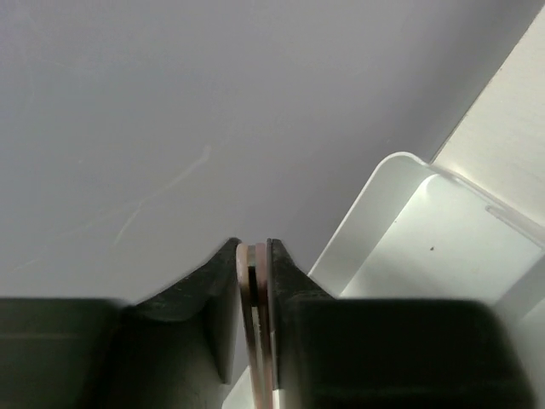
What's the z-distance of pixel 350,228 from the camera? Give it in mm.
190 mm
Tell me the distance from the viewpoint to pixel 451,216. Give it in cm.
16.9 cm
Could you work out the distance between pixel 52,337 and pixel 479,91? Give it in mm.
207 mm
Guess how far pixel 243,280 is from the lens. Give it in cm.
11.4 cm
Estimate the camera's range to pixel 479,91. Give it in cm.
17.4 cm
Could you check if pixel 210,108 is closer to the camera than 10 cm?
No
